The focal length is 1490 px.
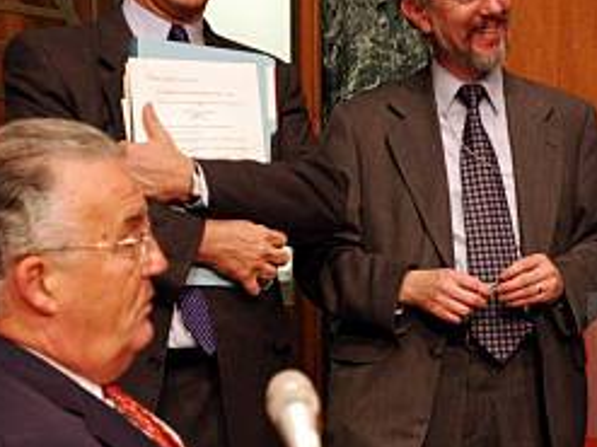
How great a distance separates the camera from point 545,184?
9.72ft

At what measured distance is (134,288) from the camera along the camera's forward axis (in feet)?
6.01

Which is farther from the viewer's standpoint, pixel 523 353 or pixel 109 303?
pixel 523 353

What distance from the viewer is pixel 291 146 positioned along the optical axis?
2.87 meters

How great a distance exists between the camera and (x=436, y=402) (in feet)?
9.48

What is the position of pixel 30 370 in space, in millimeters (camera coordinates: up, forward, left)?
(-165, 1709, 298)

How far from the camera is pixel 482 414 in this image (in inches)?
114

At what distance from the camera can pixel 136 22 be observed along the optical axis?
2879 millimetres

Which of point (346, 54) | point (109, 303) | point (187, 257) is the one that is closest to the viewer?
point (109, 303)

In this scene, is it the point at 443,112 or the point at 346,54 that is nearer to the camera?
the point at 443,112

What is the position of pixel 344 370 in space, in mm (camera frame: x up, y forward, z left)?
(-292, 2962, -91)

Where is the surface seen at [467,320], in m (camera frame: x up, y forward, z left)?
(-0.19, 2.89, -0.33)

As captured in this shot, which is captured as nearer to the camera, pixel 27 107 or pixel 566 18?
pixel 27 107

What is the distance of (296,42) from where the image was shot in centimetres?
410

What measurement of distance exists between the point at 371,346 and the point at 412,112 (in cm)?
49

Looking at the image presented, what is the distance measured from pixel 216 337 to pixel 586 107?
95 centimetres

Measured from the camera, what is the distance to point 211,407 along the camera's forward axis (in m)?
2.72

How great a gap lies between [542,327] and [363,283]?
1.18 ft

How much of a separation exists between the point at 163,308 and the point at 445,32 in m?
0.85

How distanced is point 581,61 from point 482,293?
4.40ft

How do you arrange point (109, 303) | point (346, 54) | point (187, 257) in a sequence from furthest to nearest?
point (346, 54)
point (187, 257)
point (109, 303)

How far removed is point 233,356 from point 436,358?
0.43 m

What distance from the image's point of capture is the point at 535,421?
114 inches
